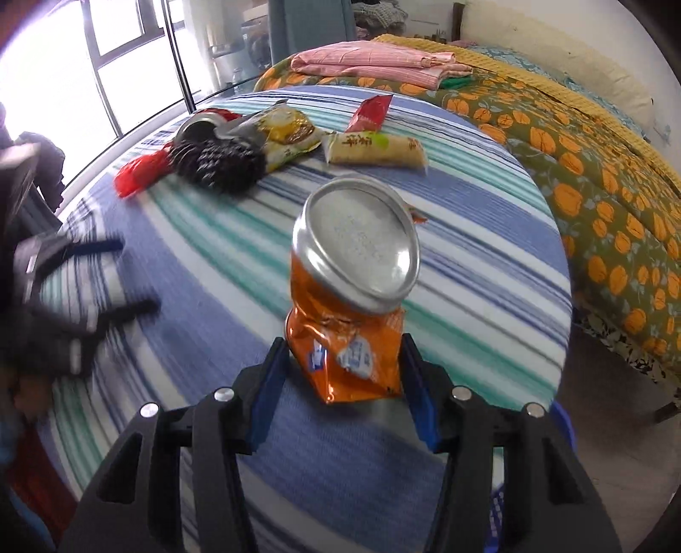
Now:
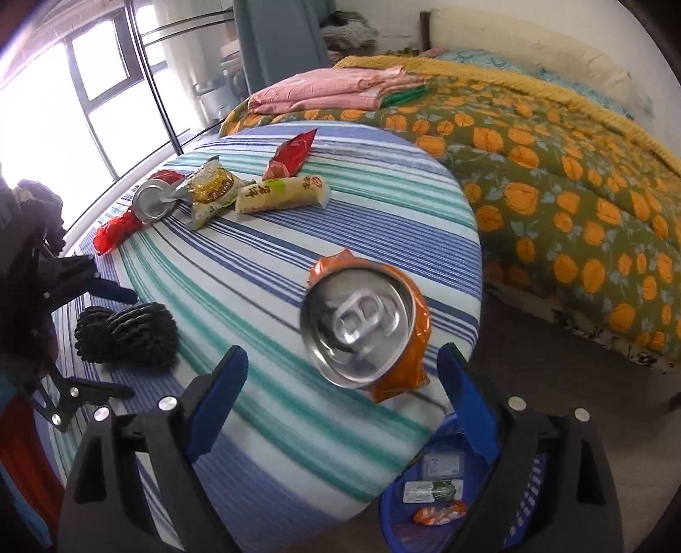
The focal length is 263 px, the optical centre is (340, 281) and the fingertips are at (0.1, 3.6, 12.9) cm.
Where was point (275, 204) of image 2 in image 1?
[372, 159]
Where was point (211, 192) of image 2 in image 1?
[289, 134]
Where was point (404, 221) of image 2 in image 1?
[503, 201]
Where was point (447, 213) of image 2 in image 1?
[533, 201]
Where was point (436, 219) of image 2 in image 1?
[527, 205]
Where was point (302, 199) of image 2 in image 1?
[400, 160]
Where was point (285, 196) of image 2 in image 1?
[384, 152]
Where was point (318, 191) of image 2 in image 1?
[421, 154]
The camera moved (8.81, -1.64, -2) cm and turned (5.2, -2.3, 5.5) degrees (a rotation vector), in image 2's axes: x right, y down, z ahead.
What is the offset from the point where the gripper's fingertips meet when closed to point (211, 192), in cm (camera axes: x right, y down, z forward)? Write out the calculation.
Same point in image 1: (289, 134)
Lens distortion: too large to triangulate
Depth by eye: about 24.7 cm
Right of the camera: about -13.9 cm
Down from the camera: about -9.7 cm
Offset = (right, down, depth) - fingertips = (-13.9, -9.7, 24.7) - (0.1, 3.6, 12.9) = (-14.0, -13.3, 11.8) cm
Would the fingertips close on that exact spot? no
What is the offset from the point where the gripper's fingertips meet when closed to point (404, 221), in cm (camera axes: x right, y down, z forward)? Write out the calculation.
Same point in image 1: (503, 201)
Lens distortion: too large to triangulate
Depth by eye: about 20.8 cm
Right of the camera: about 5.3 cm
Down from the camera: about -4.9 cm
Offset = (right, down, depth) - fingertips = (5.3, -4.9, 20.8) - (0.1, 3.6, 12.9) = (5.2, -8.5, 7.9) cm
Would the fingertips close on that exact spot? no
